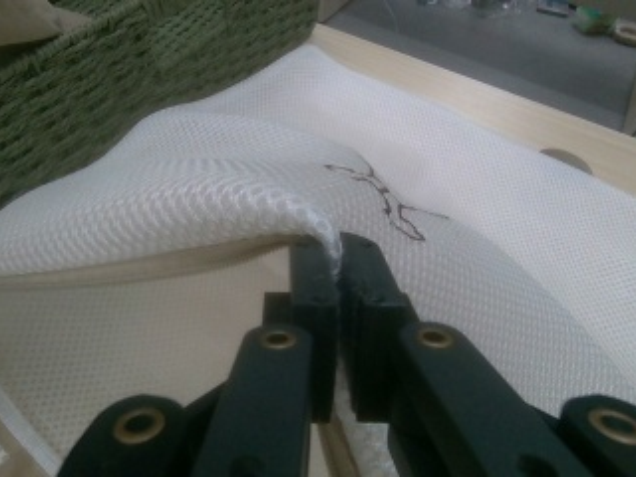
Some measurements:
Input: Find the depth of the basket @ column 116, row 90. A rough figure will do. Use a full sentence.
Output: From where the picture was taken, the basket @ column 116, row 90 is about 27 cm away.
Input: Of the point at column 424, row 396 and the point at column 195, row 22, which is a longer way from the camera? Use a full sentence.
Output: Comparing the point at column 424, row 396 with the point at column 195, row 22, the object at greater depth is the point at column 195, row 22.
Input: What's the distance from my viewpoint to the point at column 547, row 209? A rough figure will do. Use a full sentence.
Output: From the viewpoint of this photo, the point at column 547, row 209 is 34 cm away.
Input: The point at column 102, row 26 and the point at column 320, row 315: which is further from the camera? Use a full sentence.
Output: Comparing how far the point at column 102, row 26 and the point at column 320, row 315 are from the camera, the farther is the point at column 102, row 26.
Input: Can you tell how far the point at column 565, row 267 is from the camera? A rough figure will do. Use a full sentence.
Output: From the viewpoint of this photo, the point at column 565, row 267 is 31 cm away.
Input: What is the distance between the camera and the point at column 601, row 72? A rough figure will do. Use a full sentence.
Output: The distance between the lens and the point at column 601, row 72 is 162 cm.
Input: what's the real distance the point at column 320, row 315 to the basket @ column 116, row 90
A rough figure will do. Use a full sentence.
Output: The real-world distance between the point at column 320, row 315 and the basket @ column 116, row 90 is approximately 25 cm.
Input: Distance between the point at column 424, row 396 and the point at column 565, row 267 please
A rough figure will do. Use a full sentence.
Output: Measured in 3D, the distance from the point at column 424, row 396 to the point at column 565, row 267 is 30 cm.
